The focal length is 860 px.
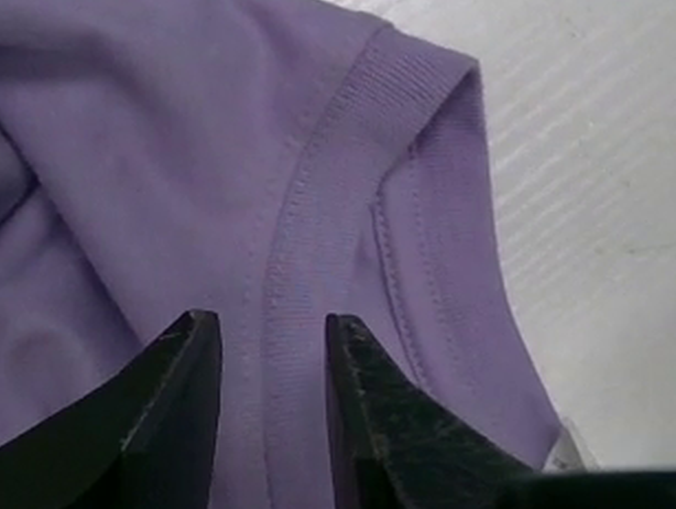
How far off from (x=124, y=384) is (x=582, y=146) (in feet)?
0.41

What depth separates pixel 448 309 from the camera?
0.607 ft

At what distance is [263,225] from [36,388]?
0.176 feet

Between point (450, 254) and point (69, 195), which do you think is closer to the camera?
point (69, 195)

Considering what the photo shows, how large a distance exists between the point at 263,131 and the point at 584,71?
0.251ft

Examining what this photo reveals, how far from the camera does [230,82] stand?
0.17 meters

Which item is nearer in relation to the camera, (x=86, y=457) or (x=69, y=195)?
(x=86, y=457)

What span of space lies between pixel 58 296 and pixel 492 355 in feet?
0.30

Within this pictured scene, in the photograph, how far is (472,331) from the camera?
186 millimetres

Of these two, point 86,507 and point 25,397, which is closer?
point 86,507

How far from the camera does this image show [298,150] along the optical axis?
171mm

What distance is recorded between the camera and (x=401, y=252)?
0.18 metres

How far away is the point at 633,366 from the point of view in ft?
0.64

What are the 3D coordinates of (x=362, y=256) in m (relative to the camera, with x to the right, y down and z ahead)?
(0.005, 0.000, 0.181)

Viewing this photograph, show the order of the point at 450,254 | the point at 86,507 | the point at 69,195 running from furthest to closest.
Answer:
the point at 450,254 → the point at 69,195 → the point at 86,507

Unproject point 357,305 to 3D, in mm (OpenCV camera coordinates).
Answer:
(4, 10, 180)

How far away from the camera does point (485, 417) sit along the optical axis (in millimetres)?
184

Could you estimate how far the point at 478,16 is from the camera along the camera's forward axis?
19.2 cm

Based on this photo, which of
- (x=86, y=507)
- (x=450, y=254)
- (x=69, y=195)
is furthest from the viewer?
(x=450, y=254)

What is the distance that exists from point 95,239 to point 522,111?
0.10 metres

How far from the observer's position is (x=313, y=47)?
17.1cm

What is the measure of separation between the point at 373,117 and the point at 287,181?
22 mm

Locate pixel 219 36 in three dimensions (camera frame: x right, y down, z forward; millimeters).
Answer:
(-23, -43, 167)
